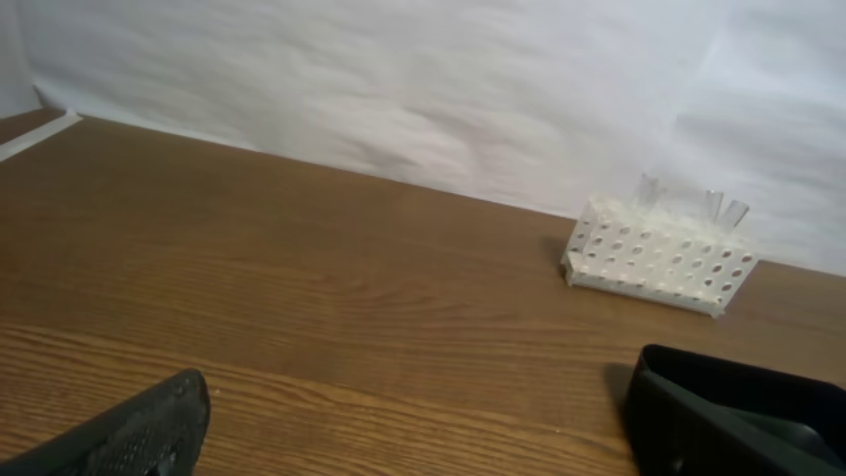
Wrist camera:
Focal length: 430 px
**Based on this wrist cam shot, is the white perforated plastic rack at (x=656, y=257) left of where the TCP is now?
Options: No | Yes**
No

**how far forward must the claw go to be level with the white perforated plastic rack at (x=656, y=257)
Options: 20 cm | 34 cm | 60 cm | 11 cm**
34 cm

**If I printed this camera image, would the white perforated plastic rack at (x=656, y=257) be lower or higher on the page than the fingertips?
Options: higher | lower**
higher

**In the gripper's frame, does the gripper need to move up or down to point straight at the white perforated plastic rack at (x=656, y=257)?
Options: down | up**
down

